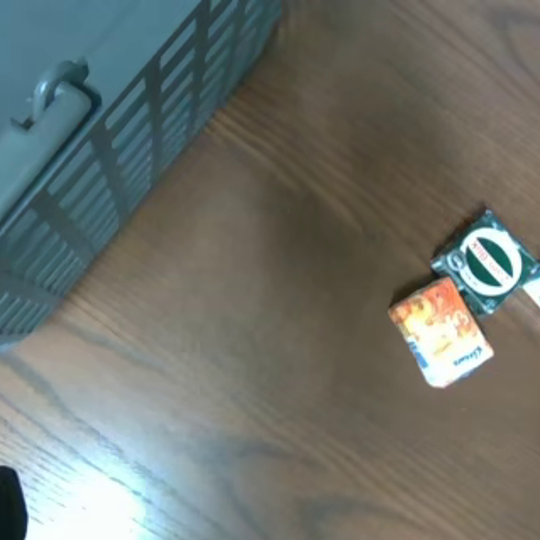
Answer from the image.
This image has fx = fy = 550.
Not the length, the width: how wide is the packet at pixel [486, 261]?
6.1 centimeters
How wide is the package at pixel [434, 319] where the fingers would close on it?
5.4 centimeters
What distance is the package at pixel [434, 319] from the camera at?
42.8 centimeters
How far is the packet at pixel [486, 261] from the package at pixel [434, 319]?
7.1 centimeters
